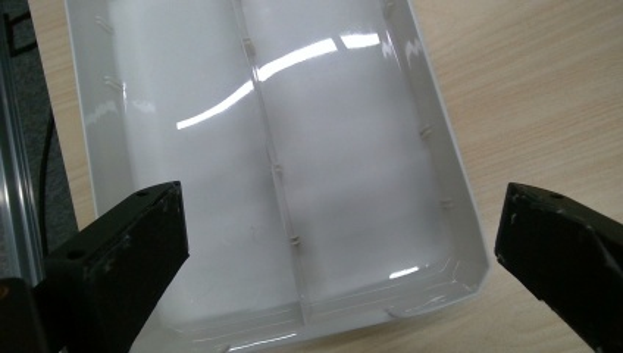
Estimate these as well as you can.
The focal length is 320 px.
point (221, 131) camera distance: 0.183 m
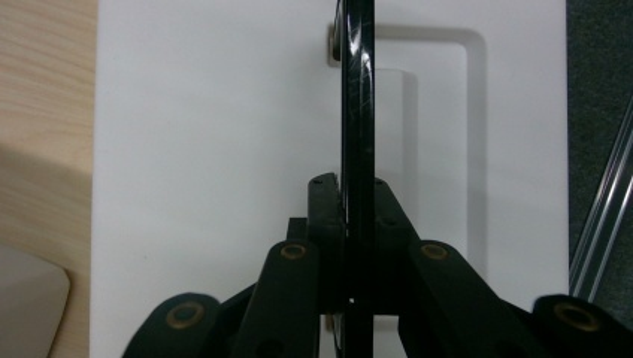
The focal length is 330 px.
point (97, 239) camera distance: 0.164 m
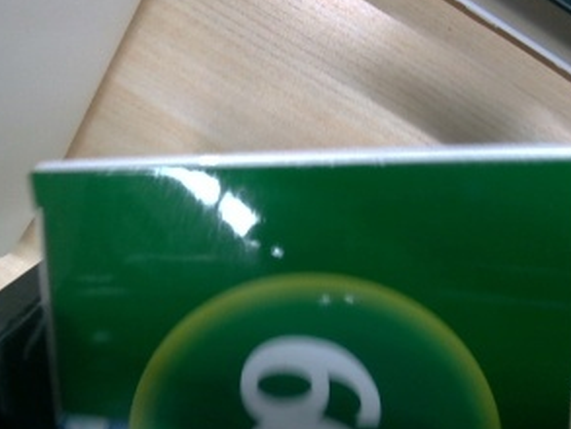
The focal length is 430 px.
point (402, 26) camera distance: 0.126 m
